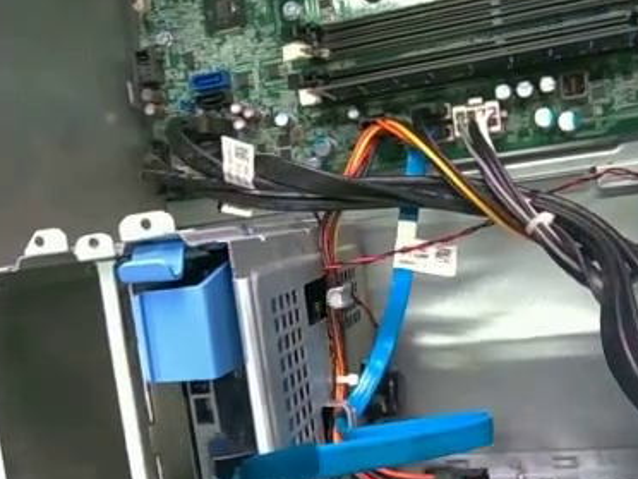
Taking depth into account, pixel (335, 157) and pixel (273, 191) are 5.9 centimetres apart.
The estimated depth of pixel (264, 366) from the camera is 20.1 centimetres.
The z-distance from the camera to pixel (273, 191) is 26.6 centimetres.
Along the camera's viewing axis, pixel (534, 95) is 28.4 centimetres out.
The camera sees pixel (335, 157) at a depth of 31.6 centimetres.
